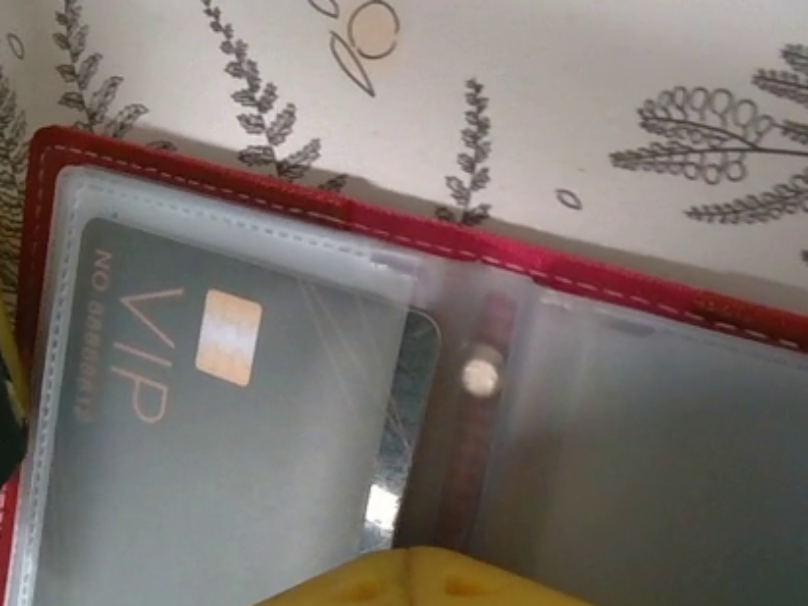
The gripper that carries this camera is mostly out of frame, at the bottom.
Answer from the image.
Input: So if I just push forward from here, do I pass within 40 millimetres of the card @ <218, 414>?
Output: yep
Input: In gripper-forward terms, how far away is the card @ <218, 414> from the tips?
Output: 21 millimetres
